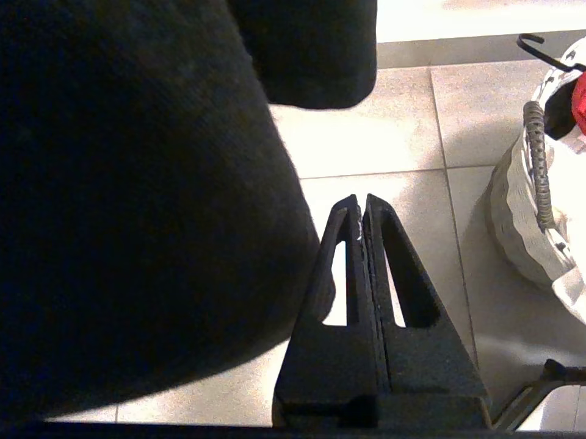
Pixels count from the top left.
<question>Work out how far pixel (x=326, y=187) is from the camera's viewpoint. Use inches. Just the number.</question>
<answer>31.6</answer>
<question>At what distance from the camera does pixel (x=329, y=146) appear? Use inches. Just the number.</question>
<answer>32.8</answer>
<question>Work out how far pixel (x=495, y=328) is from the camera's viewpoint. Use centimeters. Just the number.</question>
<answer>67.6</answer>
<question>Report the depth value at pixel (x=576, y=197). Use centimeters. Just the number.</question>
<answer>39.5</answer>
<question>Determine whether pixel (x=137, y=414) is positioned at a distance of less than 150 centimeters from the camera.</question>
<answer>yes</answer>
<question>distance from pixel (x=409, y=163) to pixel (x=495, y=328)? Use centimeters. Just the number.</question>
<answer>35.4</answer>
